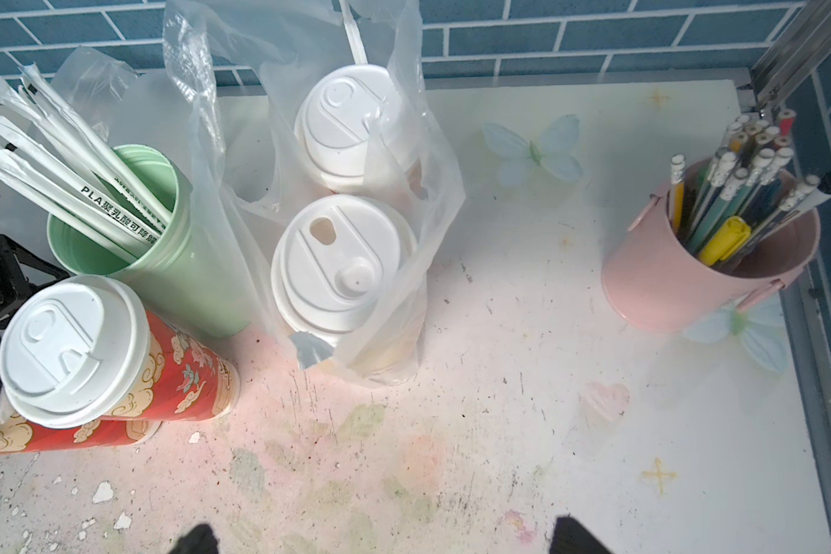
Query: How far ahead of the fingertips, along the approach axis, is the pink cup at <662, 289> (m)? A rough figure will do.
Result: 0.23
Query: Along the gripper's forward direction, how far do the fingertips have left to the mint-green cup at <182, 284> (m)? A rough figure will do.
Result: 0.23
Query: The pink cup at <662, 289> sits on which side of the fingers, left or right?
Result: right
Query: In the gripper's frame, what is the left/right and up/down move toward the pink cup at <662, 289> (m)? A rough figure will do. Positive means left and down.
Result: (-0.22, +0.04)
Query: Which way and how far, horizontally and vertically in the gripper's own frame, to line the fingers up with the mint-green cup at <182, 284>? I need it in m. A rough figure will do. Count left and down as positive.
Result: (+0.16, +0.04)
